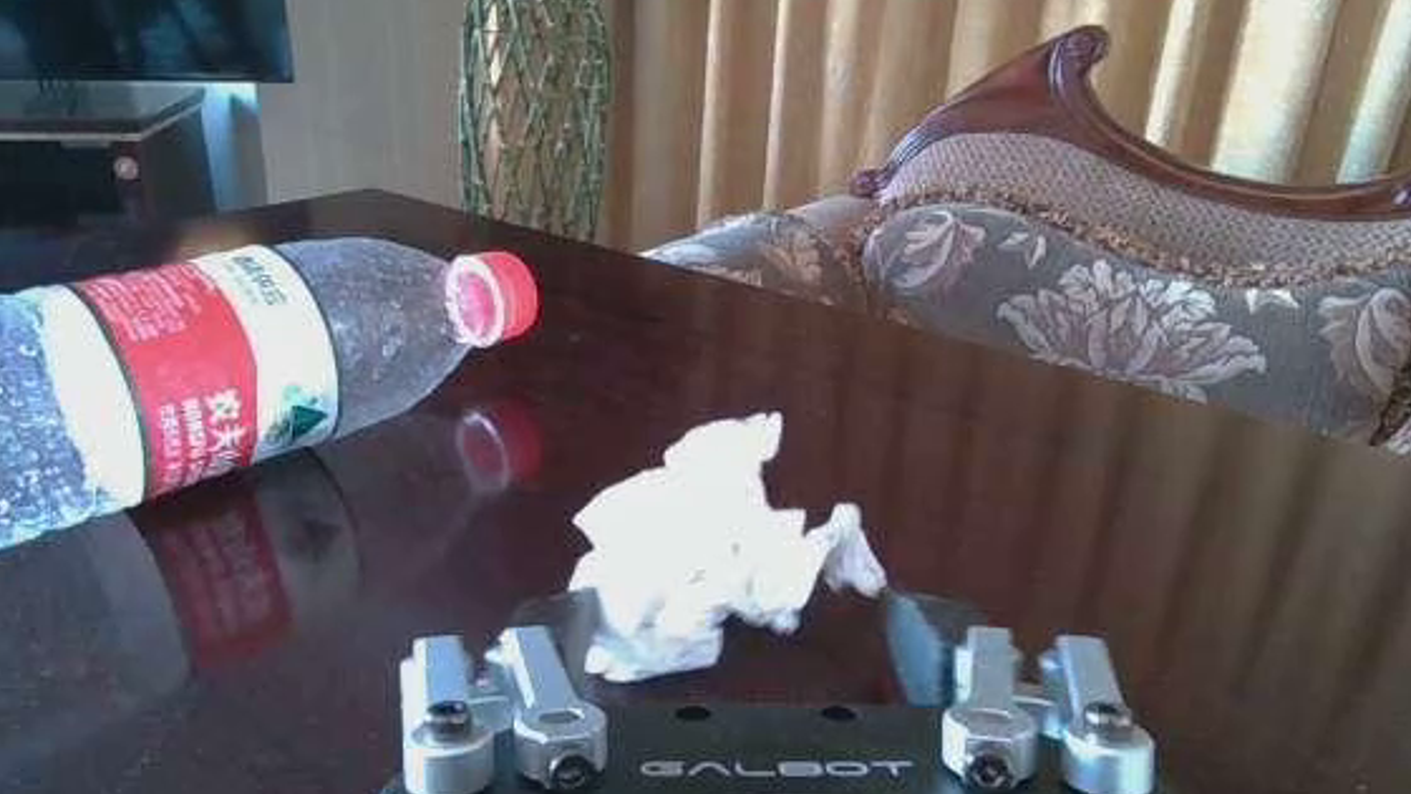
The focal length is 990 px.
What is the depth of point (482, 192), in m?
2.029
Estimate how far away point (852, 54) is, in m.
2.275
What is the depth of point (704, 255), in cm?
134.1
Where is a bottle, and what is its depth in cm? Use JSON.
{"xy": [59, 404], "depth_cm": 23.9}
